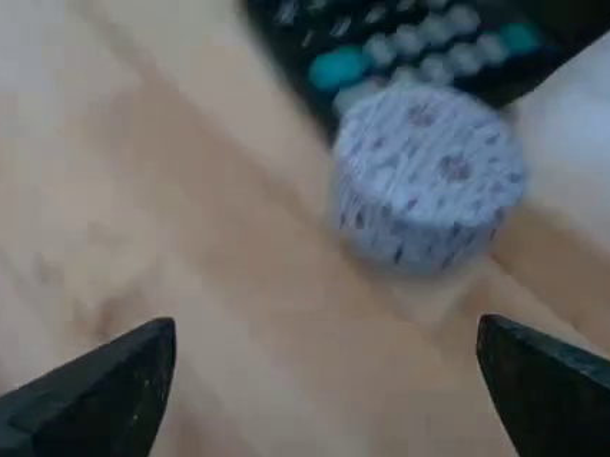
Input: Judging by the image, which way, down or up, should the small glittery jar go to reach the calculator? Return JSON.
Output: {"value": "up"}
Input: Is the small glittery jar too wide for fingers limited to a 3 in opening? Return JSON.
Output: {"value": false}
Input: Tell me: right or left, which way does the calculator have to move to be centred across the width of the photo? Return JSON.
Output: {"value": "left"}
